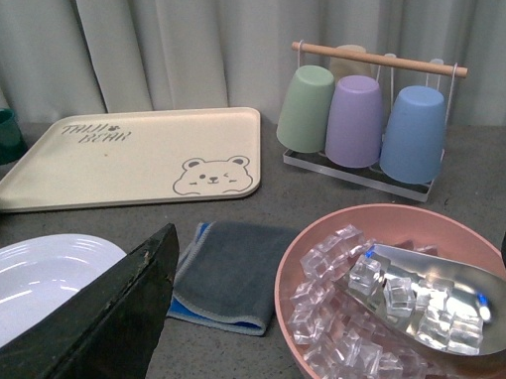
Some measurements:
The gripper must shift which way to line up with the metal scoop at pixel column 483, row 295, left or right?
Going by the photo, right.
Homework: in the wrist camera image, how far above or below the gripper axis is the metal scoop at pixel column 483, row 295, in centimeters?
18.3 cm down relative to the gripper axis.
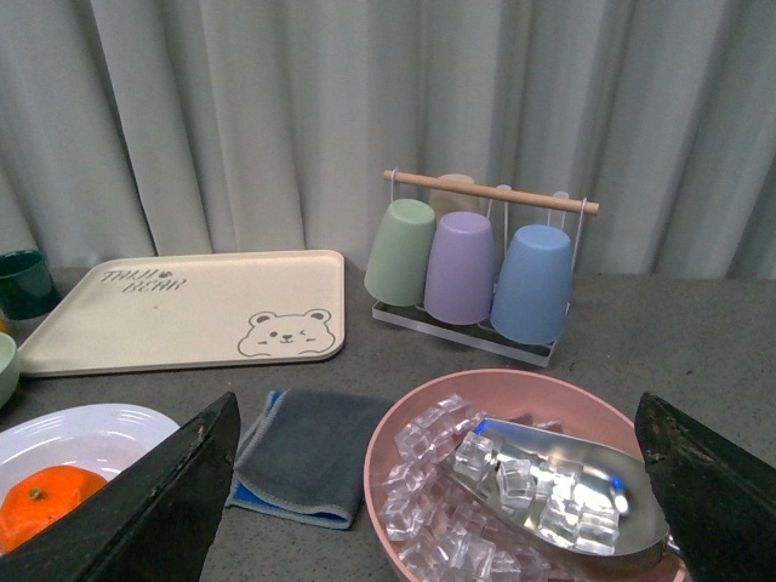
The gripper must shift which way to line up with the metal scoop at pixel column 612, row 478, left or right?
Going by the photo, right.
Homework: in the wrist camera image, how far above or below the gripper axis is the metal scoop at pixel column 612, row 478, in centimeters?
18.5 cm down relative to the gripper axis.
